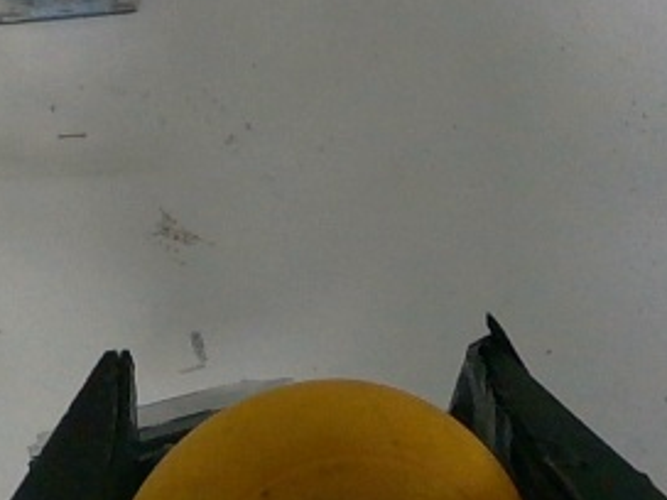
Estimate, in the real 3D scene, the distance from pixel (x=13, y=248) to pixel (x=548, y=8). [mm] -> ~133 mm
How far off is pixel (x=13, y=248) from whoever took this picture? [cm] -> ~19.9 cm
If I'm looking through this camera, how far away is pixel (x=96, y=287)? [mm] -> ~201 mm
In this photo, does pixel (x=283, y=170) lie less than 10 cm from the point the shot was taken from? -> No
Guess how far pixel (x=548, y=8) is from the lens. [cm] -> ~23.1 cm
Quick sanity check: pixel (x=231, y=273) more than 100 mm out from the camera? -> Yes
